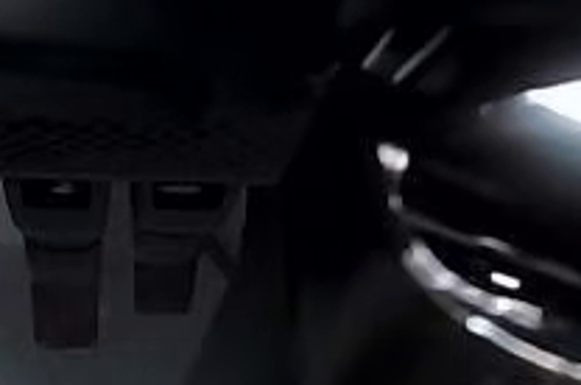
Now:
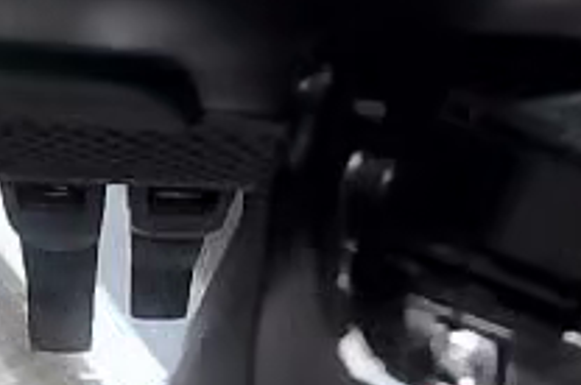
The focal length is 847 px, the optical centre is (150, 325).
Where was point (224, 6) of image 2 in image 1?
on the gripper
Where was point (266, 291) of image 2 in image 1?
on the gripper
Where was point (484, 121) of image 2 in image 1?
on the gripper
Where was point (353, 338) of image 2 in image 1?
moved
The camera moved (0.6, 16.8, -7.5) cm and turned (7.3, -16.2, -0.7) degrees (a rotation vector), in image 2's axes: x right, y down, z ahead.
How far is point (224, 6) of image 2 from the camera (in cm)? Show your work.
Match in image 1: it moves with the camera, so can't triangulate
Estimated depth ≈ 5.6 cm
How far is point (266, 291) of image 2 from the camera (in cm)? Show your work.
Match in image 1: it moves with the camera, so can't triangulate
Estimated depth ≈ 6.9 cm
